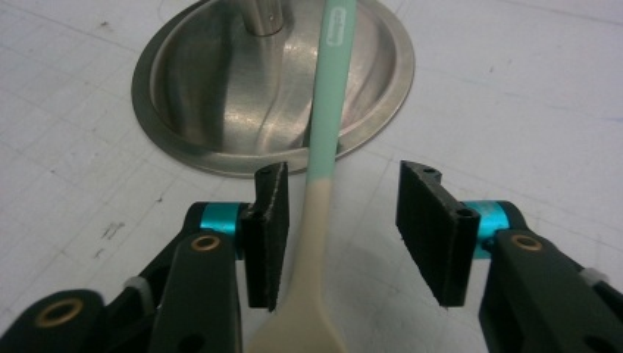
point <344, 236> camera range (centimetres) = 11.9
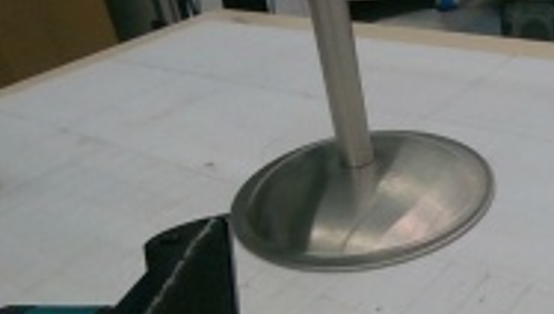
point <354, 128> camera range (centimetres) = 34.0
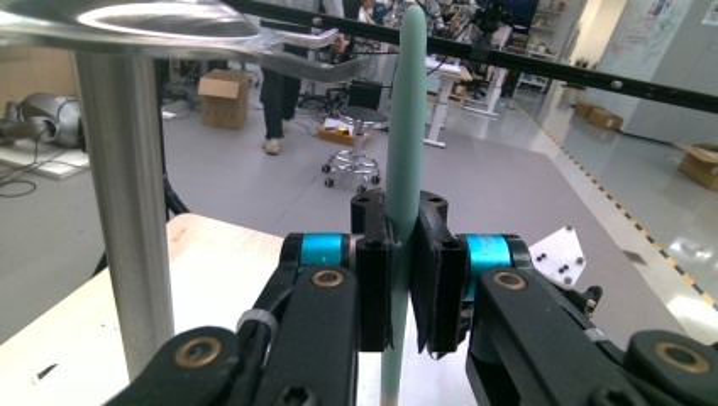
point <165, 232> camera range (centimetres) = 13.0
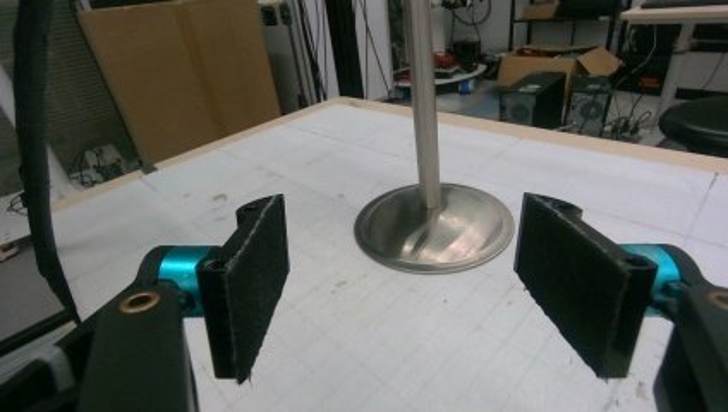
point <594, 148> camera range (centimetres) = 44.6
